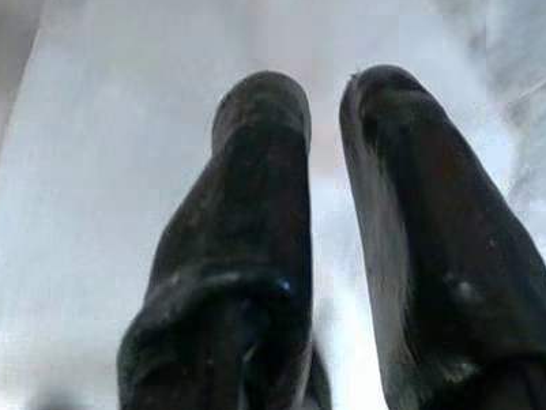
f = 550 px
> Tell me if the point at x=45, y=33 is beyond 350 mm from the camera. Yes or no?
yes
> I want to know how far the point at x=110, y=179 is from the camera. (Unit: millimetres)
749 mm
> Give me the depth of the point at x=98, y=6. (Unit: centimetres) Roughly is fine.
84 cm
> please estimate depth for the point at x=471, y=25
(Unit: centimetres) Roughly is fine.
80 cm
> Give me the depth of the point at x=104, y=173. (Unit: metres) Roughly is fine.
0.75 m
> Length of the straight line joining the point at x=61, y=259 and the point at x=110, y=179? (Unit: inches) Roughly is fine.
5 in
